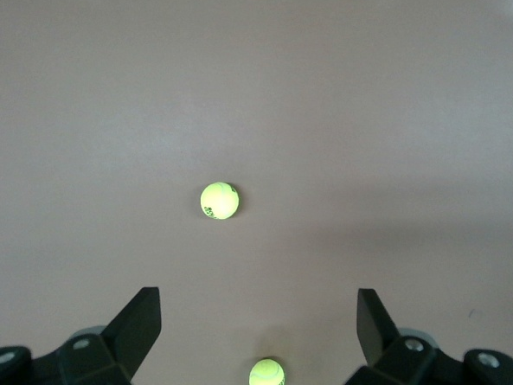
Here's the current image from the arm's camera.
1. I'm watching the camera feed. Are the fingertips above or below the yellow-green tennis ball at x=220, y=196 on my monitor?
The fingertips appear below the yellow-green tennis ball at x=220, y=196 in the picture.
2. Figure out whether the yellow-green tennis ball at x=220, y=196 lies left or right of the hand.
The answer is left.
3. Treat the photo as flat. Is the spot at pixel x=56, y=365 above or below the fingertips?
The spot at pixel x=56, y=365 appears below the fingertips in the photo.
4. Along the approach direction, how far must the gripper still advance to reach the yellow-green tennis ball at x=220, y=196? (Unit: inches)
Around 16.9 in to go.
